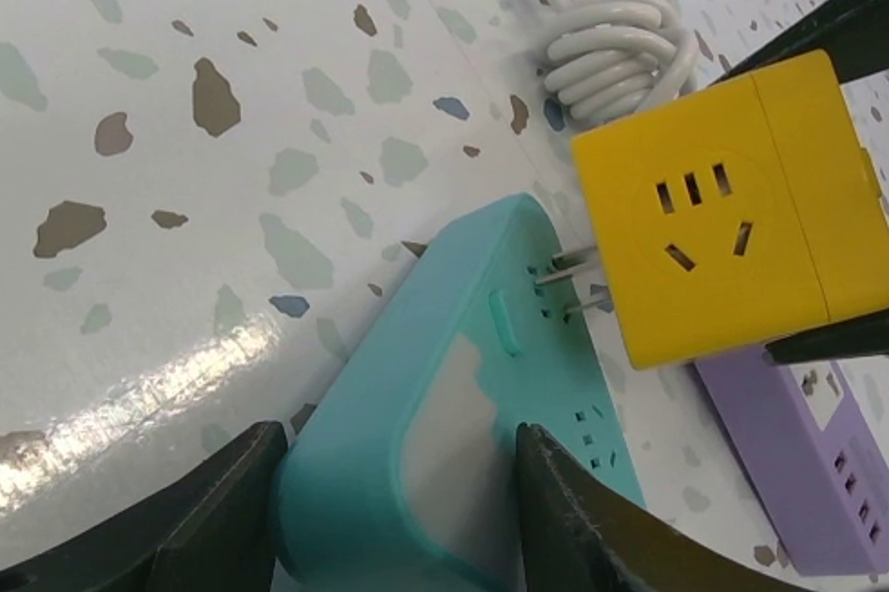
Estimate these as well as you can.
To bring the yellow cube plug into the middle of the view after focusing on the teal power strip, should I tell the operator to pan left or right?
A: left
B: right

B

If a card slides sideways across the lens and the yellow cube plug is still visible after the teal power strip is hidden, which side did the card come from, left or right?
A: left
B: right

A

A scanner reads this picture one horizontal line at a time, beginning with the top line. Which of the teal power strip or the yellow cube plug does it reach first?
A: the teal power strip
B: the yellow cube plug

B

